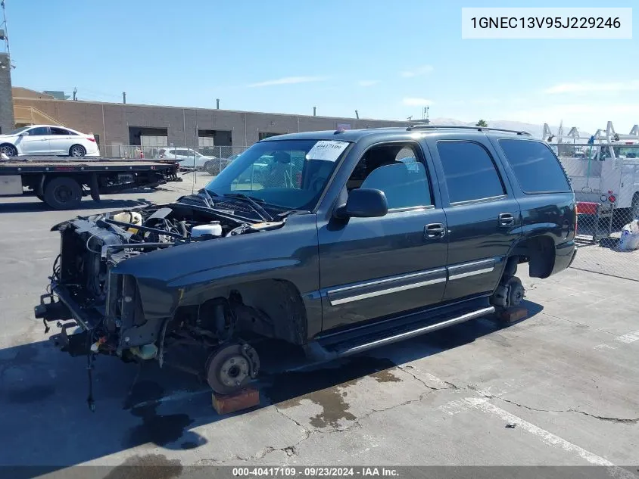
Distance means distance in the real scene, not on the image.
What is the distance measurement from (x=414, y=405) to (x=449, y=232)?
1.50 metres

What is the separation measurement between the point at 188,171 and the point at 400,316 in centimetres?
1390

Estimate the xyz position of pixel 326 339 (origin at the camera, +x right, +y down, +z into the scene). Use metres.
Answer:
(0.06, 0.78, 4.14)

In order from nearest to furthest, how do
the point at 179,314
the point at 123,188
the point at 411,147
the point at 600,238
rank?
1. the point at 179,314
2. the point at 411,147
3. the point at 600,238
4. the point at 123,188

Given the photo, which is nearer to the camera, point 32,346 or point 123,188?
point 32,346

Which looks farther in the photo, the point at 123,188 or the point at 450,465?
the point at 123,188

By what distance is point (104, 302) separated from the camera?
13.8 feet

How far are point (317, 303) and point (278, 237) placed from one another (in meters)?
0.59

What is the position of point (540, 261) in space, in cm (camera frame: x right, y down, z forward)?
(247, 25, 598)

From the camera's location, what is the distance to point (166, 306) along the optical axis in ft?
10.9

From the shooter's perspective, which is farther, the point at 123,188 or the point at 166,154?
the point at 166,154

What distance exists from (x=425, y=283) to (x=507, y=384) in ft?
3.46

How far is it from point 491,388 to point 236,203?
8.45 ft

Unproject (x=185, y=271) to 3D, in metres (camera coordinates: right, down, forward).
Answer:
(-0.84, 0.20, 3.33)

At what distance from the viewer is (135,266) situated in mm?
3296

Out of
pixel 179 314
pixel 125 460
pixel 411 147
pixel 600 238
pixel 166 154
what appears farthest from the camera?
pixel 166 154

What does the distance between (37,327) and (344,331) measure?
3318 millimetres

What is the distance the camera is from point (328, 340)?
163 inches

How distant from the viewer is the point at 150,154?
102 feet

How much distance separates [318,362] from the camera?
15.5 ft

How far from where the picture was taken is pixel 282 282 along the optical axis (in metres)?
3.84

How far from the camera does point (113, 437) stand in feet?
11.5

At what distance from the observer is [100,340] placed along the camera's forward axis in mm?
3546
